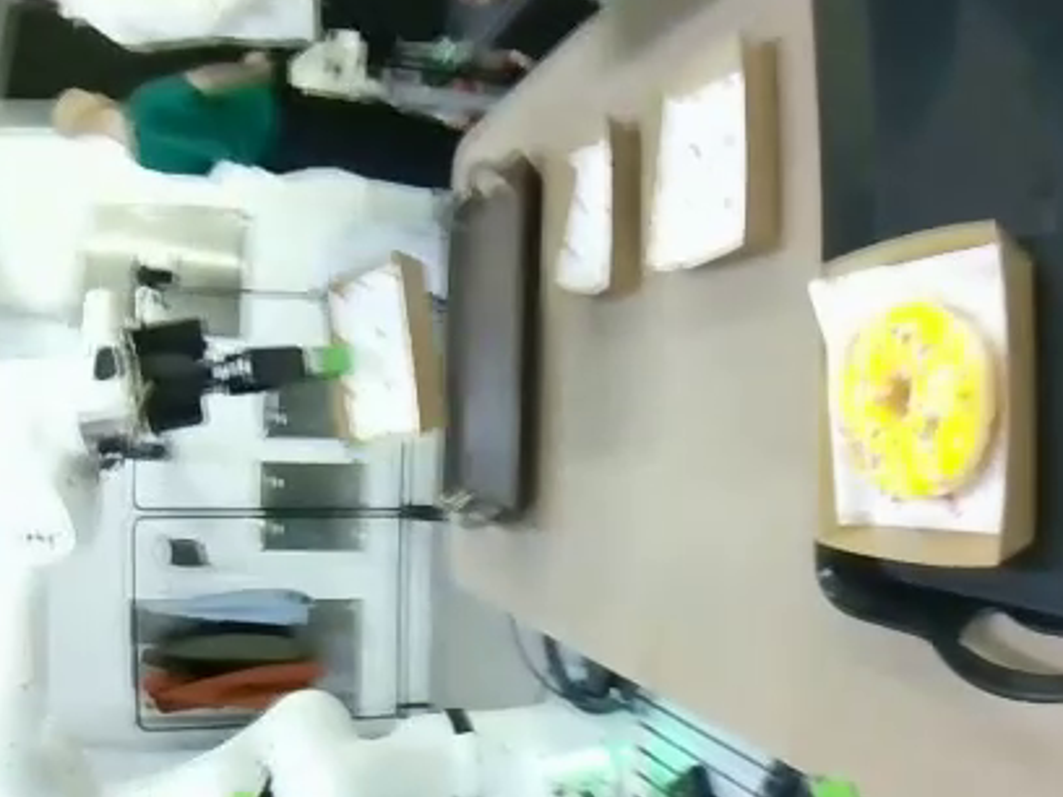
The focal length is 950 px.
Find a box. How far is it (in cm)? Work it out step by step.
Location: (379, 311)
Edge pixels: (377, 265), (393, 437)
Size in pixels = sqrt((393 - 377)^2 + (437 - 265)^2) = 173 px
Real size ≈ 13.8 cm
Distance from the camera = focal length * real size / size in pixels = 950 * 13.8 / 173 = 75.8 cm
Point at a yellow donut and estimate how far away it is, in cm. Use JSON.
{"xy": [918, 378], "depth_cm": 39.7}
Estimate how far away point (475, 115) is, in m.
3.191
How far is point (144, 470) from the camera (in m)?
4.038
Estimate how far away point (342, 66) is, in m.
2.995
